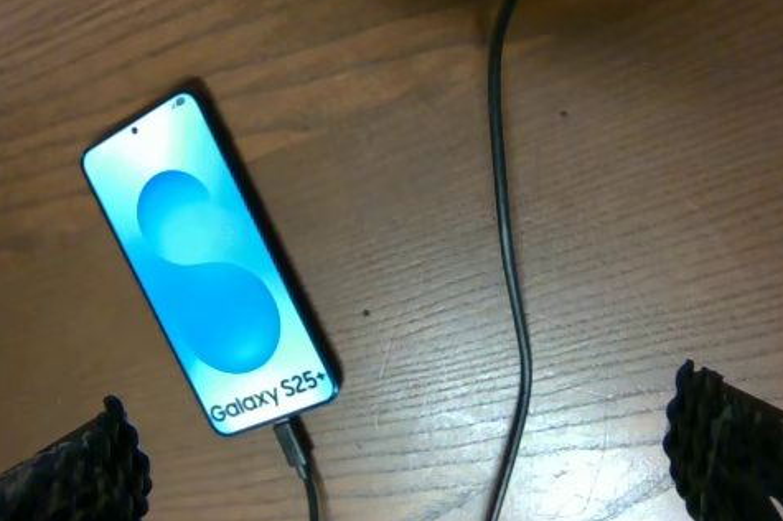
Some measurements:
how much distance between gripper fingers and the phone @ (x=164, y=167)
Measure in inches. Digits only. 7.8
